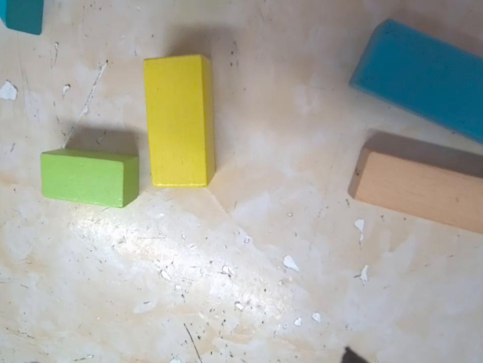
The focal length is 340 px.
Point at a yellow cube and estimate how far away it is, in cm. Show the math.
Pixel: (176, 77)
Edge pixels: (147, 123), (212, 120)
Span in pixels = √((212 - 147)² + (123 - 120)²) = 65 px
Actual span ≈ 3.2 cm
Depth = focal length · actual span / span in pixels = 340 · 3.2 / 65 = 16.7 cm
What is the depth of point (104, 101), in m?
0.203
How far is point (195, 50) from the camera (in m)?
0.186
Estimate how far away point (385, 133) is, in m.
0.176
